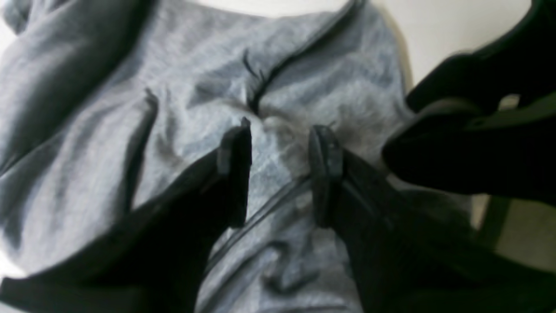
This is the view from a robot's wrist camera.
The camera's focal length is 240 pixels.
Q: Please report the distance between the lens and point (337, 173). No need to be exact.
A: 8cm.
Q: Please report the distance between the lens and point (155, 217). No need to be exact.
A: 6cm.
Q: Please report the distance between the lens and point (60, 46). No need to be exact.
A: 16cm.
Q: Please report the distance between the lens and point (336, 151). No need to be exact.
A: 8cm.
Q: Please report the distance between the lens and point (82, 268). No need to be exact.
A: 5cm.
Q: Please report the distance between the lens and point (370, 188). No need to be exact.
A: 7cm.
